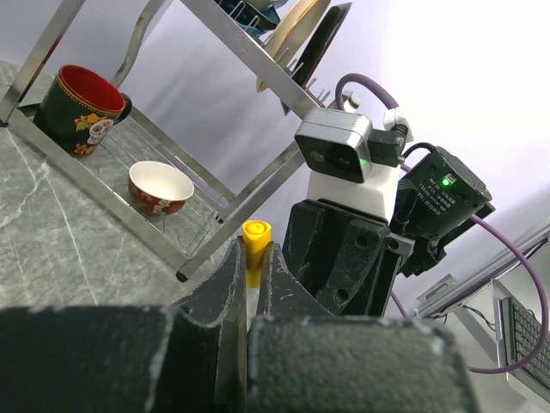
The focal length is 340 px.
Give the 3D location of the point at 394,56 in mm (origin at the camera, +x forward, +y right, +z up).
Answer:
(758, 275, 346)

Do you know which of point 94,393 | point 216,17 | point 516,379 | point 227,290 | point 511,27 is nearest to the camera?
point 94,393

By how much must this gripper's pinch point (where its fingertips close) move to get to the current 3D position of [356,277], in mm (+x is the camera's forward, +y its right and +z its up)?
(37, 52, -20)

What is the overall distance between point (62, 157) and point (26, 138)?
0.249ft

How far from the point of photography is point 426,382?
3.0 centimetres

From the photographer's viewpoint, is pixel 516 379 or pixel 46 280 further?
pixel 516 379

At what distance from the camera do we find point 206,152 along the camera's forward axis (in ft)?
2.972

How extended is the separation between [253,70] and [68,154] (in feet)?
1.074

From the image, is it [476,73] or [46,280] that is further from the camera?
[476,73]

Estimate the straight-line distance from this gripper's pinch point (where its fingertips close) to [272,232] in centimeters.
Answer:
75.8

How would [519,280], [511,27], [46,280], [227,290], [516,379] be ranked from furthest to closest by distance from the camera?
[519,280], [511,27], [516,379], [46,280], [227,290]

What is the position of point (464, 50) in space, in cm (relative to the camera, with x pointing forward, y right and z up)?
(72.7, 41.7, 34.6)

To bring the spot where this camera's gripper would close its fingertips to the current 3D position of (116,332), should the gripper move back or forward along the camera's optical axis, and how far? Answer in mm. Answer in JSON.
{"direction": "back", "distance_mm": 117}

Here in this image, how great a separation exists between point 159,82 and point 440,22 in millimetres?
696

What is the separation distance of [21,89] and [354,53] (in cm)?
65.6

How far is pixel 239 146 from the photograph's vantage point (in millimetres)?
882

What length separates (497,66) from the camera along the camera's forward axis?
0.722 meters

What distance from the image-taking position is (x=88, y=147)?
574 mm

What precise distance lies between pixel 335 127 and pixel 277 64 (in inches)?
13.08

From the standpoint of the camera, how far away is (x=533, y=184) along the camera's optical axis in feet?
2.493

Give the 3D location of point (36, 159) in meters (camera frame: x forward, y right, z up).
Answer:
(0.537, -0.383, 0.079)

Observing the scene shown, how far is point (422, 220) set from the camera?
0.824 ft

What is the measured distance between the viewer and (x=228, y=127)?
87.8cm

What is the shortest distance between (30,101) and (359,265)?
61.6 centimetres

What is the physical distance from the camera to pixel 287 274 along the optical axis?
0.103 metres

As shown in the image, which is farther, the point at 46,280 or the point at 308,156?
the point at 46,280

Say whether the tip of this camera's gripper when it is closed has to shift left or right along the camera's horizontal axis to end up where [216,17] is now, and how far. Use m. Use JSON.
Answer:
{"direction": "left", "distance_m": 0.071}
